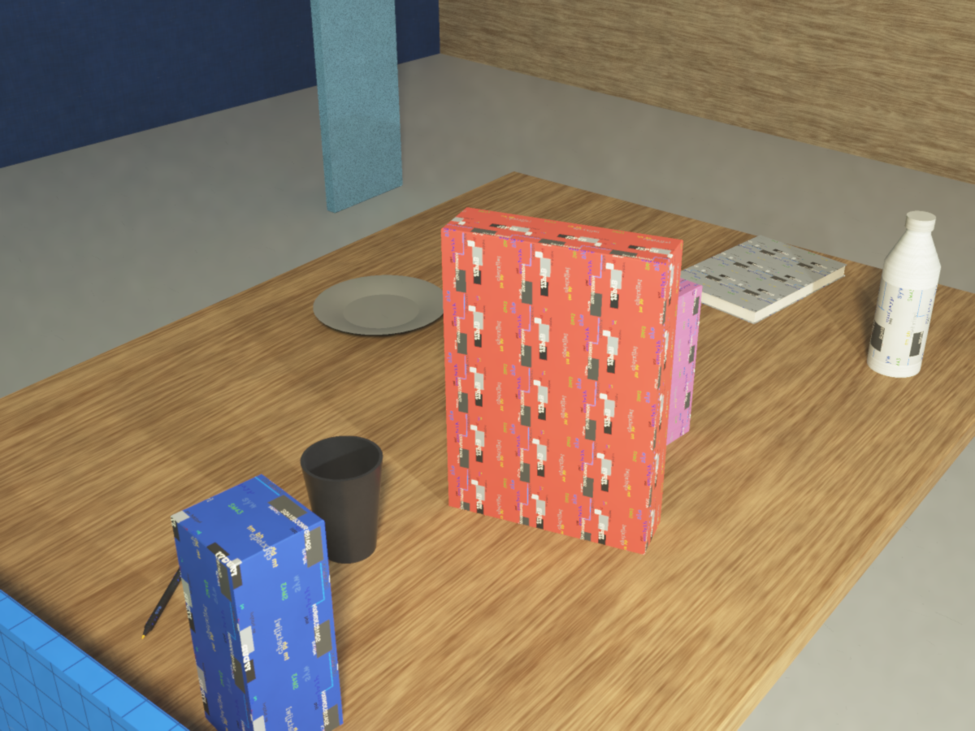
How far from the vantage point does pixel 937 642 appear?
75.64 inches

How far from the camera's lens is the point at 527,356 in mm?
997

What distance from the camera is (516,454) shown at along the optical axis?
1.051m

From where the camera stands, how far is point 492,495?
3.557ft

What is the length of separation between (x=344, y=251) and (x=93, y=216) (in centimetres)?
221.8

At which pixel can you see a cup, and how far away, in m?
(345, 497), 0.993 m

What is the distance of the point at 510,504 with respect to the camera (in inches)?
42.56

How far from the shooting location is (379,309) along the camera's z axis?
1.474m

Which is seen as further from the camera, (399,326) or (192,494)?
(399,326)

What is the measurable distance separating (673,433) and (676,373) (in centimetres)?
7.4

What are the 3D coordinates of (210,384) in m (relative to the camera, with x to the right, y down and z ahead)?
(-0.315, 0.022, 1.320)

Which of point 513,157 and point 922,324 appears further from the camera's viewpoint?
point 513,157

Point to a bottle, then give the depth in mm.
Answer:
(905,300), 1278 mm

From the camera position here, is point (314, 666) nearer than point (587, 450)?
Yes

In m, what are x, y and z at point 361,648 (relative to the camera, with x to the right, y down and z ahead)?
(-0.102, 0.231, 0.944)

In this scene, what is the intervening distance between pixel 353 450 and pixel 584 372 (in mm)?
225

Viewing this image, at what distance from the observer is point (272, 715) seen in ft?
2.675

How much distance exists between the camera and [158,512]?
1.107 m

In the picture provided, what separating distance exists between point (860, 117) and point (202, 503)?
3.631 meters
